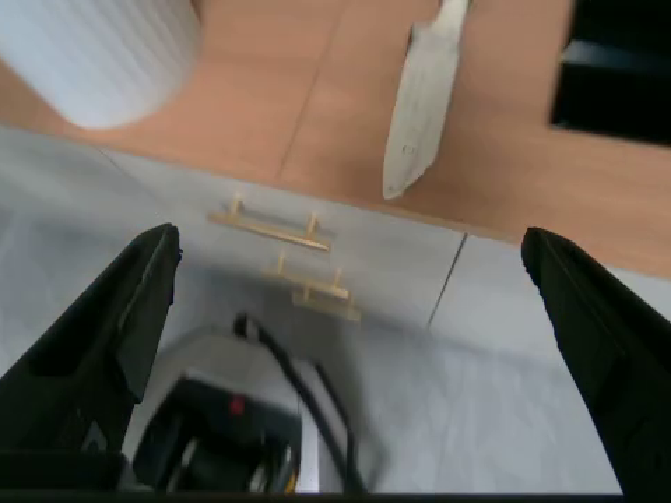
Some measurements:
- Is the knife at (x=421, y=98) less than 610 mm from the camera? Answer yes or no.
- Yes
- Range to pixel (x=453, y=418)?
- 956 mm
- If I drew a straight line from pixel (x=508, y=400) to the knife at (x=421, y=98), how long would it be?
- 799 mm
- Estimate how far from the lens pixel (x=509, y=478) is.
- 929 mm
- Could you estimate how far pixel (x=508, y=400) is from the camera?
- 954 mm
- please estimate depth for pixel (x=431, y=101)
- 339 mm
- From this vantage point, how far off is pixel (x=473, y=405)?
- 958 mm
